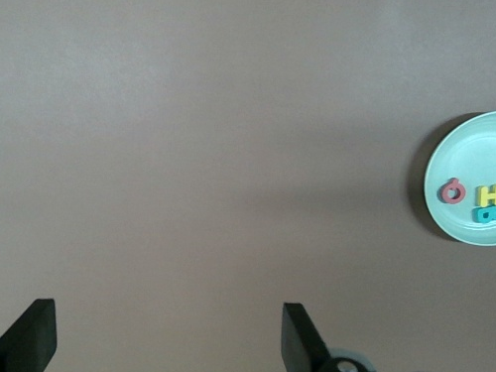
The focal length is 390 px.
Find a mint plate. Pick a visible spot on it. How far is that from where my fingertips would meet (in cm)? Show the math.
Where the fingertips would meet: at (169, 322), depth: about 16.4 cm
Mint plate: at (468, 147), depth: about 55.9 cm
Ahead = object depth - fingertip depth = 55.9 - 16.4 = 39.5 cm
Right of the fingertips: about 41.4 cm
Down from the fingertips: about -10.6 cm
Straight-line distance = sqrt(ahead^2 + right^2 + down^2) = sqrt(39.5^2 + 41.4^2 + (-10.6)^2) = 58.2 cm
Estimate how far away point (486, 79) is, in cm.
54.4
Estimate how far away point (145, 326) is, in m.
0.645
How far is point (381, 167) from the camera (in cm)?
57.5
